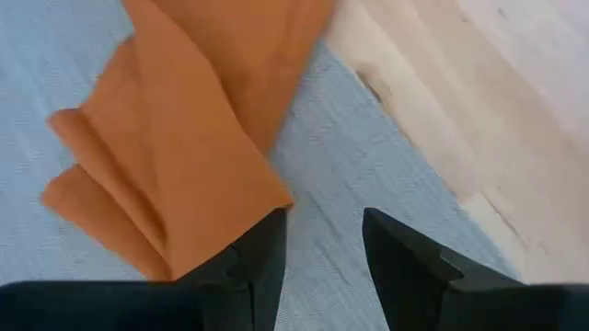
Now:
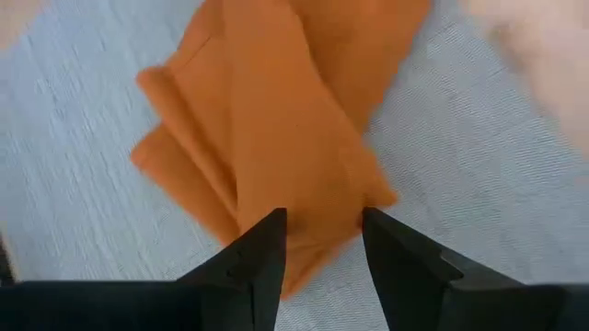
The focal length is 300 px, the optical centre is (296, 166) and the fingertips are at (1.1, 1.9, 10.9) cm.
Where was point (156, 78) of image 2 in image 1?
[70, 120]
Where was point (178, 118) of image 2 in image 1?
[95, 157]
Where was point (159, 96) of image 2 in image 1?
[73, 136]
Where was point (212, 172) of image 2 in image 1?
[137, 212]
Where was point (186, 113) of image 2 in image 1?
[104, 153]
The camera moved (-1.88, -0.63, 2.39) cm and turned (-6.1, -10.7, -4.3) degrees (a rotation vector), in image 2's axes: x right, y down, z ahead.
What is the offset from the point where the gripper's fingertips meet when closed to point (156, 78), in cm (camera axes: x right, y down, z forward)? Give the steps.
In image 1: (70, 120)
Lens distortion: small
With the camera's turn undone = (70, 120) rotated by (6.1, 10.7, 4.3) degrees = (148, 80)
Disparity in x = 148 - 156 = -8 px, too small to triangulate
Depth by eye ≈ 17.8 cm
Right of the camera = (x - centre x) * depth / focal length = (156 - 296) * 17.8 / 300 = -8.3 cm
Down from the camera = (y - centre y) * depth / focal length = (78 - 166) * 17.8 / 300 = -5.2 cm
From the fingertips = (right, down, depth) - fingertips = (-8.3, -5.2, 17.8) - (1.1, 1.9, 10.9) = (-9.4, -7.1, 6.9) cm
If I closed now, would that point be between the fingertips? no
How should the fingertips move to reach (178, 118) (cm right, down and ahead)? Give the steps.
In image 1: (95, 157)
Lens distortion: small, but the point shifts too little to triangulate reliably
Depth by eye ≈ 17.5 cm
Right of the camera = (x - centre x) * depth / focal length = (178 - 296) * 17.5 / 300 = -6.9 cm
Down from the camera = (y - centre y) * depth / focal length = (118 - 166) * 17.5 / 300 = -2.8 cm
From the fingertips = (right, down, depth) - fingertips = (-6.9, -2.8, 17.5) - (1.1, 1.9, 10.9) = (-8.0, -4.7, 6.6) cm
If I closed now, would that point be between the fingertips? no
